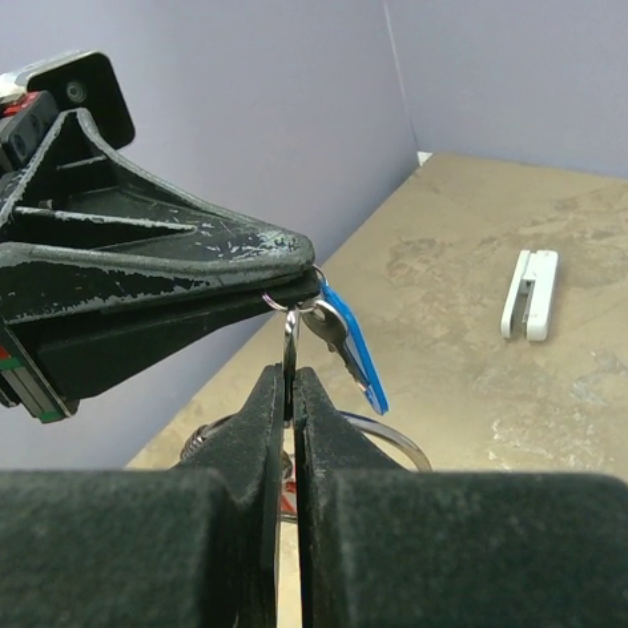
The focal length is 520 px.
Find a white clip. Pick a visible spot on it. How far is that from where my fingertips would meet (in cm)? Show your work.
Where the fingertips would meet: at (291, 382), depth: about 15.0 cm
White clip: at (527, 312), depth: about 48.6 cm
Forward = object depth - fingertip depth = 48.6 - 15.0 = 33.6 cm
Right of the fingertips: about 21.8 cm
Down from the fingertips: about -2.9 cm
Total distance = sqrt(forward^2 + right^2 + down^2) = sqrt(33.6^2 + 21.8^2 + (-2.9)^2) = 40.2 cm
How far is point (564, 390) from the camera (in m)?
0.45
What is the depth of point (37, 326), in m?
0.14
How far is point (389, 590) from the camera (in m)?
0.03
